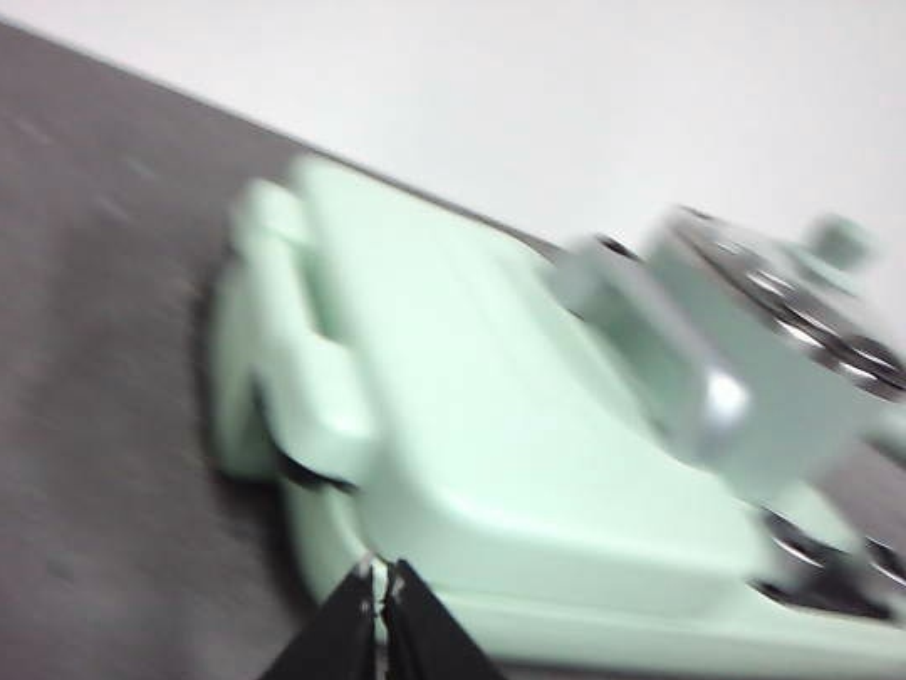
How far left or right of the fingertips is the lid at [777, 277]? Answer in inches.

Something like 7.5 inches right.

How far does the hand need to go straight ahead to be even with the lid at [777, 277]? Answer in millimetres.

Approx. 262 millimetres.

